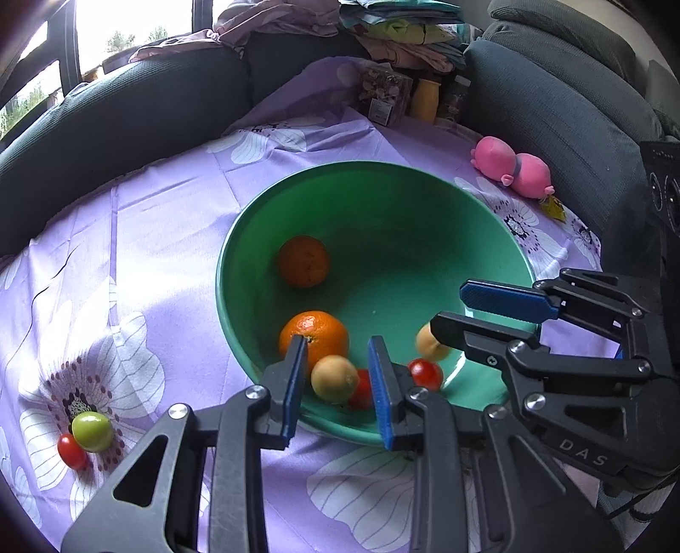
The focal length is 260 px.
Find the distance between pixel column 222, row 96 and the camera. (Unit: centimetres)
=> Approximately 36.0 centimetres.
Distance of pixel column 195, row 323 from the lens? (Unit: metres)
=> Approximately 0.156 metres.
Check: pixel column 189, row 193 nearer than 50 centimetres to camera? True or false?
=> True.
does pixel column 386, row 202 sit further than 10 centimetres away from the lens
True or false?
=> True.
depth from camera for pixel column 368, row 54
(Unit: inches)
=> Approximately 17.0 inches.
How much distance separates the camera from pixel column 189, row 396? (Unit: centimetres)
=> Approximately 13.2 centimetres.
